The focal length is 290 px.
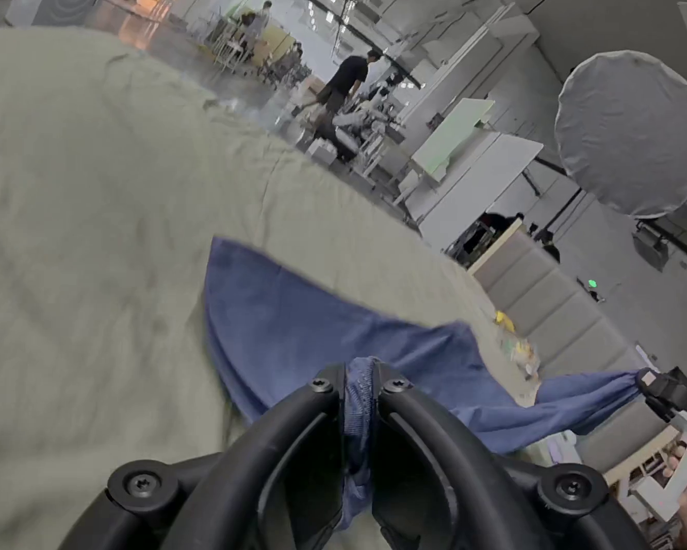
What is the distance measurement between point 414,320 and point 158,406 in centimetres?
52.6

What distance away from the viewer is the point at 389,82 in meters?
3.411

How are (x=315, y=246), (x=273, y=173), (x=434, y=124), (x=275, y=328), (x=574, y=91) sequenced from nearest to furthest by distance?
(x=275, y=328) → (x=315, y=246) → (x=273, y=173) → (x=574, y=91) → (x=434, y=124)

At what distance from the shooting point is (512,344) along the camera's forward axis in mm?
985

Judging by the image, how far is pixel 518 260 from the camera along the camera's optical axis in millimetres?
1187

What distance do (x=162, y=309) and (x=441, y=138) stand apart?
4.637 meters

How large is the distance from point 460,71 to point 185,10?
20.083ft

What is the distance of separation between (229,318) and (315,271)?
223 mm

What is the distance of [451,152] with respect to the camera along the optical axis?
365.8cm

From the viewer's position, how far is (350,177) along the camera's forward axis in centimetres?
374.7

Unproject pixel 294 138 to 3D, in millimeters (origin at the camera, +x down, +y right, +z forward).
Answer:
(-1722, -644, 3418)

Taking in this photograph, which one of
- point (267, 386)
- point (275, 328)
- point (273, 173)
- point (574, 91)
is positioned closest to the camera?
point (267, 386)

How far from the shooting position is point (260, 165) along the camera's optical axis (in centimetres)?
66.3

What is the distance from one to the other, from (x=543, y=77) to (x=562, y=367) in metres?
7.637

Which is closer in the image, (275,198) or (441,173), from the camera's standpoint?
(275,198)

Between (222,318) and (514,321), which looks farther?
(514,321)

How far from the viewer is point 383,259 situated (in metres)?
0.768

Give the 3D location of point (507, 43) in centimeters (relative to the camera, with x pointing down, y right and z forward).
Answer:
(-483.1, 347.9, 421.1)

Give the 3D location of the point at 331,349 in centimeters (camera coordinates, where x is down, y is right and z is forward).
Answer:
(9.5, -1.5, 37.1)

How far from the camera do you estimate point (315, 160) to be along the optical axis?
3.269m

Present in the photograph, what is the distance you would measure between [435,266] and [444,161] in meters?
3.191

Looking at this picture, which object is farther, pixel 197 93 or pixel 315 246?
pixel 197 93

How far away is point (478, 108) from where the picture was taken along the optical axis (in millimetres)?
3564
